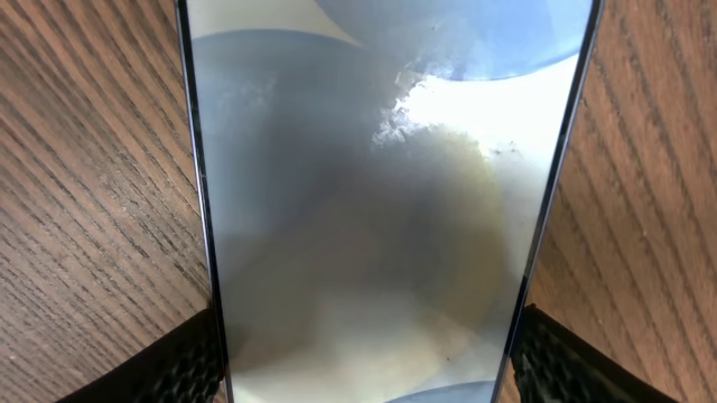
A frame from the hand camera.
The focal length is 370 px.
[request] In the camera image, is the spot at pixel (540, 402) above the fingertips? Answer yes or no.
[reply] No.
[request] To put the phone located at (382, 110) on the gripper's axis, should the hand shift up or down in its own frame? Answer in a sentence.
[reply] In the gripper's frame, pointing straight at the phone located at (382, 110) requires the gripper to move up.
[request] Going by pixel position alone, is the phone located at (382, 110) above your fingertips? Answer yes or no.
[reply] Yes.
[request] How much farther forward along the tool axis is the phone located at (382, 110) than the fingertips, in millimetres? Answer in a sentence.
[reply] The gripper's remaining advance to be level with the phone located at (382, 110) is 6 millimetres.
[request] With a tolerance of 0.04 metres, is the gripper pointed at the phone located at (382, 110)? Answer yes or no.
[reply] no
